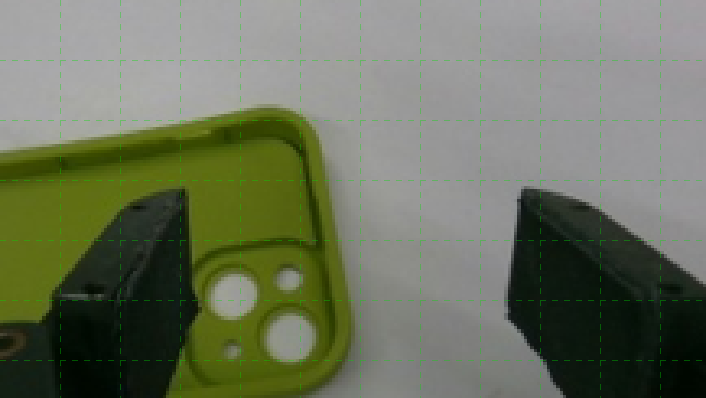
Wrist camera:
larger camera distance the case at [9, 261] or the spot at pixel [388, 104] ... the spot at pixel [388, 104]
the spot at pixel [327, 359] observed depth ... 5.1 inches
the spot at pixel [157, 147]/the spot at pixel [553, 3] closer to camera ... the spot at pixel [157, 147]
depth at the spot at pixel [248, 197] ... 6.2 inches
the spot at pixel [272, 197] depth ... 6.2 inches
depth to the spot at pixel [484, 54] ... 7.2 inches
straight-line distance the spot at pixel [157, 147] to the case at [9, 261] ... 2.0 inches
